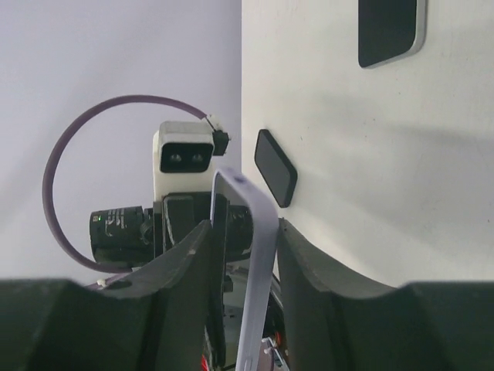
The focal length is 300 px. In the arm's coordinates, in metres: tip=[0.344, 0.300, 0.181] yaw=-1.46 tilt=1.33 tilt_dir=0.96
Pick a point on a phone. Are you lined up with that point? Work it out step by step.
Phone: pixel (230, 183)
Where the gripper would land if it went straight down: (482, 200)
Offset right in the image ≈ -0.014 m
Offset up in the image ≈ 0.019 m
Image right, in the arm's axes = (cos(yaw), sin(yaw)) = (cos(-1.46), sin(-1.46)) = (0.111, -0.994)
Image up, in the arm's axes = (-sin(yaw), cos(yaw)) = (0.994, 0.111)
Move = offset right × image right + offset up × image up = -0.014 × (0.111, -0.994) + 0.019 × (0.994, 0.111) = (0.017, 0.016) m
Target = tip + move = (0.344, 0.300) + (0.017, 0.016) = (0.361, 0.316) m
Length of the move = √(0.017² + 0.016²) = 0.023 m
Lined up (within 0.02 m)? 0.023 ≥ 0.02, so no
